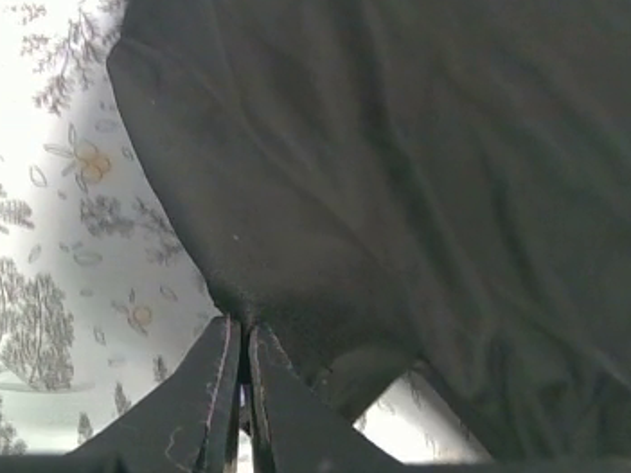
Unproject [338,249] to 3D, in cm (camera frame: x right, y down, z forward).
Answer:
(1.0, 0.6, 31.2)

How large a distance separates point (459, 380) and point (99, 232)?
0.567ft

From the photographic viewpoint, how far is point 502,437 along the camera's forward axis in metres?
0.329

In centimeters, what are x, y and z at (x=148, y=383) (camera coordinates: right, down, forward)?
(-6.8, 6.0, 27.9)

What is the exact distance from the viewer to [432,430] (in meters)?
0.327

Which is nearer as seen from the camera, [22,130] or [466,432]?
[22,130]

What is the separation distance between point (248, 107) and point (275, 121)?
0.55 inches

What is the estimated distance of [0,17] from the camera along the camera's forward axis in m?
0.284

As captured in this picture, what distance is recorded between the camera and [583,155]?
394mm

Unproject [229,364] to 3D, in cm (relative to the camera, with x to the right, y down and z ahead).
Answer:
(-1.4, 2.1, 11.6)

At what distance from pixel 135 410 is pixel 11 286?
0.647ft

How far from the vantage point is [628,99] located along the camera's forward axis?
41.6 cm

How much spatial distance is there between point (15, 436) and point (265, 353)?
0.589 feet

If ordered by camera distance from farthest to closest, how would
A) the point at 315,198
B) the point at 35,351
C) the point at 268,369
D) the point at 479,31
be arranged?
1. the point at 479,31
2. the point at 315,198
3. the point at 35,351
4. the point at 268,369

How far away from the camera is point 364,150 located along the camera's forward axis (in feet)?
1.118

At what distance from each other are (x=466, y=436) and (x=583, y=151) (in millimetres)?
167

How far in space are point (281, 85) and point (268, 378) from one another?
0.240 metres

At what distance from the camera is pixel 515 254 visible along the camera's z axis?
360 mm

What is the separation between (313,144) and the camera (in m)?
0.329

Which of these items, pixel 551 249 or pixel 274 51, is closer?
pixel 274 51

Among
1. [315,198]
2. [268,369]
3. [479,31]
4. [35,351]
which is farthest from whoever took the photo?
[479,31]

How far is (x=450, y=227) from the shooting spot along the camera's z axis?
13.70 inches

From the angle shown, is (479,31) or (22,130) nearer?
(22,130)
